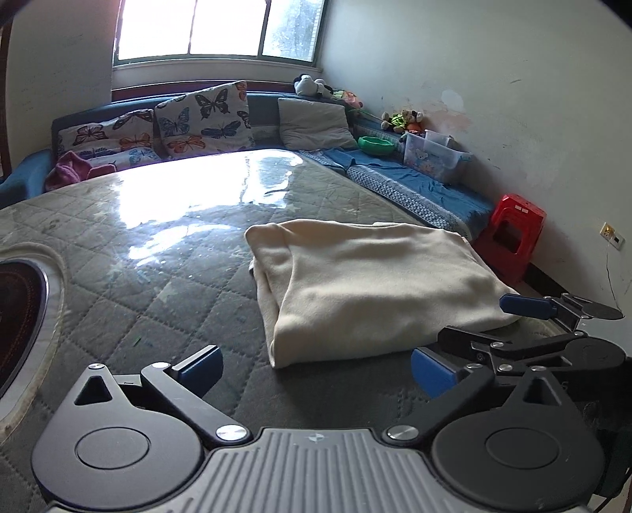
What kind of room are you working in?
It looks like a living room with a blue sofa along the walls beneath a window.
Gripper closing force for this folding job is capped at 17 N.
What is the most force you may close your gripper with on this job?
I may close my gripper with at most 17 N.
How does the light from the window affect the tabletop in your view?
It makes a bright, glaring reflection
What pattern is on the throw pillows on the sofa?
Butterflies
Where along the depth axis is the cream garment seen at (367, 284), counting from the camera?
237 millimeters.
